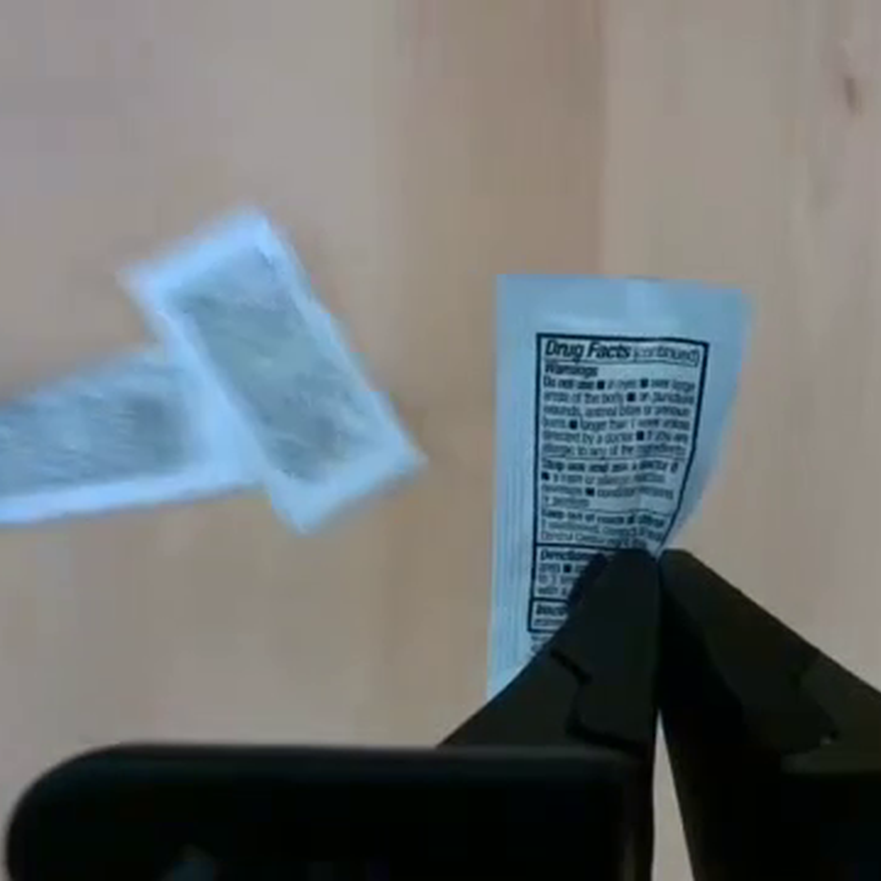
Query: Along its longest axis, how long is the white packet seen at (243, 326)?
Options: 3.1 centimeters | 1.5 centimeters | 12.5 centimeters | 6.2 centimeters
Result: 6.2 centimeters
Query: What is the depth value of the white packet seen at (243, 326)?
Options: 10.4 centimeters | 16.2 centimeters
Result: 16.2 centimeters
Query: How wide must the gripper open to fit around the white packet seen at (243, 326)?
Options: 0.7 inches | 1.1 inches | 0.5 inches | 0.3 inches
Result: 1.1 inches
